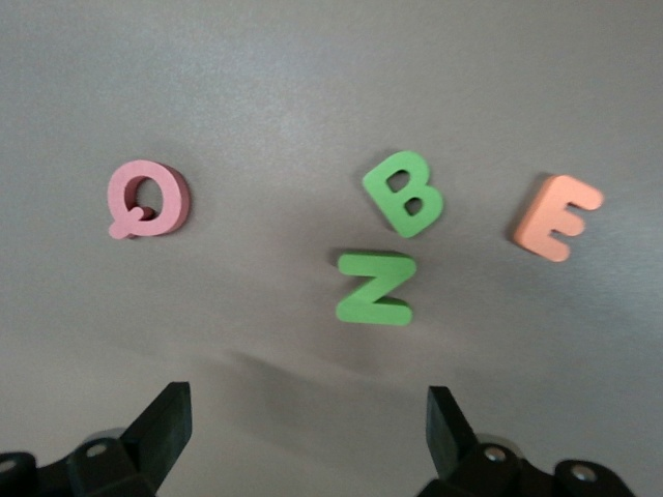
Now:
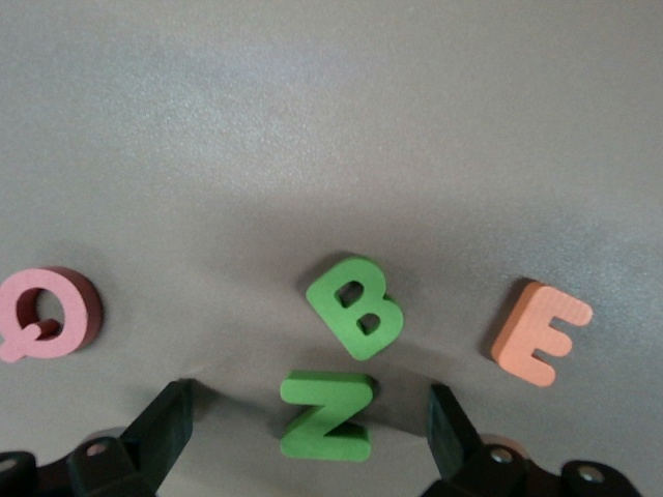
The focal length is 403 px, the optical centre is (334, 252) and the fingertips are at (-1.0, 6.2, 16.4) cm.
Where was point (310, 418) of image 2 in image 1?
[363, 287]
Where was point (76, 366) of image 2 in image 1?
[168, 246]
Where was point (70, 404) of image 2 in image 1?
[162, 278]
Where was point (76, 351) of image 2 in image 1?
[170, 231]
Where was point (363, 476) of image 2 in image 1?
[403, 340]
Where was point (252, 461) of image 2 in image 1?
[311, 326]
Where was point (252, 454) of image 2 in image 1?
[312, 320]
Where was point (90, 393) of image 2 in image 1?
[179, 270]
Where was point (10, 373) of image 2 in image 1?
[115, 251]
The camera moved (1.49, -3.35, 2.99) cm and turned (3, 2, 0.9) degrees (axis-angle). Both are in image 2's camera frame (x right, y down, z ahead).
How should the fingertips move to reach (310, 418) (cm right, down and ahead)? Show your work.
In image 1: (363, 287)
Lens distortion: small
Without the rotation = (363, 287) rotated by (-3, -2, -0.9) degrees = (350, 308)
Shift in y = 308 - 418 = -110 px
Pixels from centre = 308 - 252 = 56 px
Depth = (focal length · move down - pixels from centre · move ahead) / shift = (403 · (-3.35) - 56 · 2.99) / (-110) = (-1350.05 - 167.44) / (-110) = -1517.49 / (-110) = 13.8 cm
Right of the camera = (x - centre x) · depth / focal length = (310 - 334) · 13.8 / 403 = -0.8 cm
Down from the camera = (y - centre y) · depth / focal length = (418 - 252) · 13.8 / 403 = 5.7 cm
Offset = (right, down, depth) - fingertips = (-0.8, 5.7, 13.8) - (-1.0, 6.2, 16.4) = (0.2, -0.5, -2.6) cm
Would closing now pinch that exact spot? maybe
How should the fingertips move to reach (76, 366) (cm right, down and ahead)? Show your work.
In image 1: (168, 246)
Lens distortion: small
Without the rotation = (168, 246) rotated by (-3, -2, -0.9) degrees = (151, 270)
Shift in y = 270 - 366 = -96 px
Pixels from centre = 270 - 252 = 18 px
Depth = (focal length · move down - pixels from centre · move ahead) / shift = (403 · (-3.35) - 18 · 2.99) / (-96) = (-1350.05 - 53.82) / (-96) = -1403.87 / (-96) = 14.6 cm
Right of the camera ≈ -9.5 cm
Down from the camera ≈ 4.2 cm
Offset = (right, down, depth) - fingertips = (-9.5, 4.2, 14.6) - (-1.0, 6.2, 16.4) = (-8.5, -2.0, -1.8) cm
Would closing now pinch that exact spot? no
